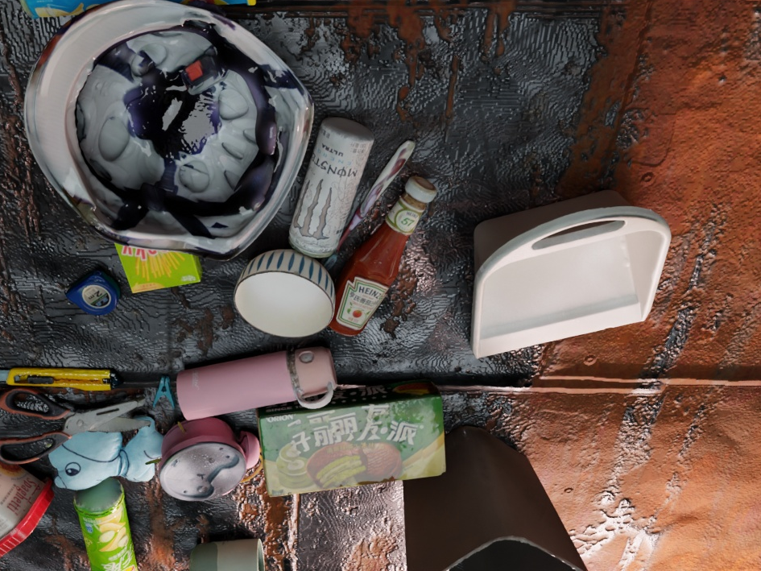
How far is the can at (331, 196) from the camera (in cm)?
80.2
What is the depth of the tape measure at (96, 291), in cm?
89.3
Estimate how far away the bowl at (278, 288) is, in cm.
85.8
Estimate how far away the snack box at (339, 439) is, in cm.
96.8
